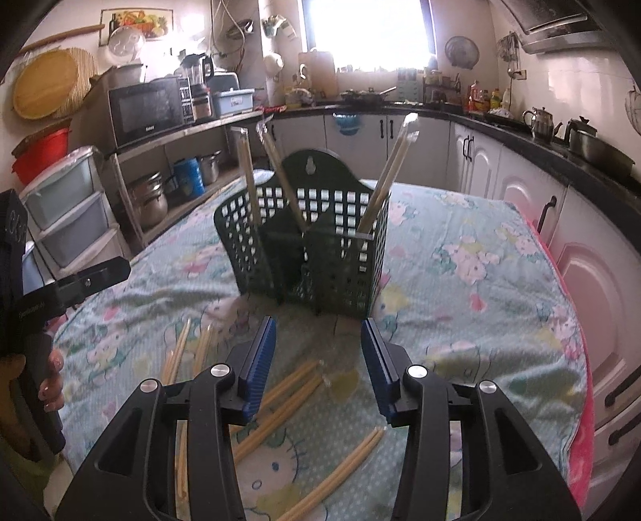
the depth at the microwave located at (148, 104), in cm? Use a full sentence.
The microwave located at (148, 104) has a depth from the camera of 68.0 cm.
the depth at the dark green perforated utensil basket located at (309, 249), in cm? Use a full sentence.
The dark green perforated utensil basket located at (309, 249) has a depth from the camera of 22.5 cm.
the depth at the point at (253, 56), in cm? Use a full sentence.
The point at (253, 56) has a depth from the camera of 140.5 cm.
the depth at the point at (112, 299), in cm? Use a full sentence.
The point at (112, 299) has a depth from the camera of 31.3 cm.
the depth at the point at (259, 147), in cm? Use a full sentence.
The point at (259, 147) has a depth from the camera of 164.8 cm.
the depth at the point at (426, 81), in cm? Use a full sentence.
The point at (426, 81) has a depth from the camera of 138.7 cm.
